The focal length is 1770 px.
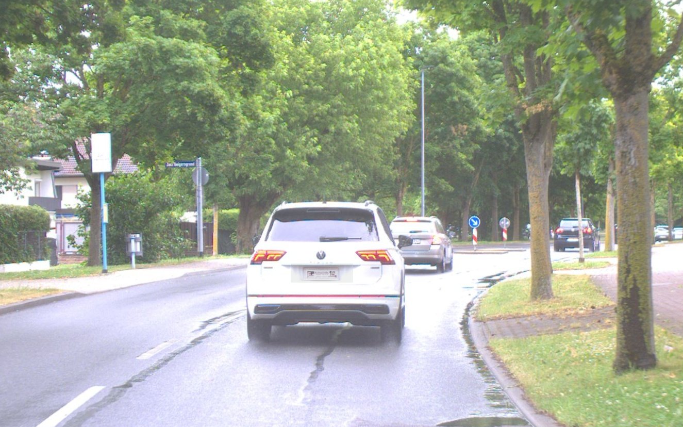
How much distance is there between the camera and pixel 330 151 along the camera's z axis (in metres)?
74.0

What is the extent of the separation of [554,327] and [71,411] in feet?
32.8

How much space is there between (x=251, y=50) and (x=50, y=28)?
687 inches

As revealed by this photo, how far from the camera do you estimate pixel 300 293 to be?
1959cm

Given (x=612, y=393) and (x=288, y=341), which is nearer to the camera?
(x=612, y=393)

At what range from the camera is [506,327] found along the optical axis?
2382 centimetres

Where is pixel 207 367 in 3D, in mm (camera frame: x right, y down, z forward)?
(-1343, 1542, 17757)

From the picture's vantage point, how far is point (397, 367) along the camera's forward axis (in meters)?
18.1

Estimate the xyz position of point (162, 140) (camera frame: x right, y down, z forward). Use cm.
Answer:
(-521, -212, 5128)

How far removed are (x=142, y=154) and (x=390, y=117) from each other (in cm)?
3060

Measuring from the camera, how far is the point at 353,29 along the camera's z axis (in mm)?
77879

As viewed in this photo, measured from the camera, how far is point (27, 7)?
28.3 meters

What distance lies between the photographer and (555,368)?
17.0 metres

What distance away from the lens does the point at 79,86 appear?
45.4 meters

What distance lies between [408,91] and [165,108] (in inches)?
1243

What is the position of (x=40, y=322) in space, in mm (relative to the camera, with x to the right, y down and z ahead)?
(-4198, 1512, 24546)

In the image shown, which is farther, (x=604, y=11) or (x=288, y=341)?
(x=288, y=341)

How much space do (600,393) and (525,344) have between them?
18.0 feet

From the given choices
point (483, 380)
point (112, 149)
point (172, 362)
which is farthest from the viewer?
point (112, 149)

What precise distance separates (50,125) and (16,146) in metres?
3.88

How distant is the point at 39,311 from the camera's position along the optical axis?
2702cm

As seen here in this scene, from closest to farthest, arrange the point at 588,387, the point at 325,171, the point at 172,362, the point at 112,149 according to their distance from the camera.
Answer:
the point at 588,387 → the point at 172,362 → the point at 112,149 → the point at 325,171

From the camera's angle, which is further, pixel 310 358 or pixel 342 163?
pixel 342 163
